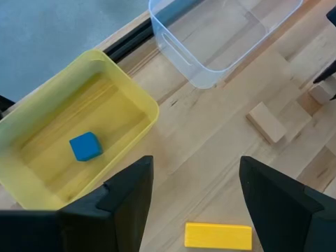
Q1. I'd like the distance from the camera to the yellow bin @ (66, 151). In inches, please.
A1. 12.5 inches

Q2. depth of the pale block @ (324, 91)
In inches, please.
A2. 14.3 inches

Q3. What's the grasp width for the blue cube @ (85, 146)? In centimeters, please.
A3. 3.3 centimeters

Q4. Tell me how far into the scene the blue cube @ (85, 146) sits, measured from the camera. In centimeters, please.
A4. 29.3 centimeters

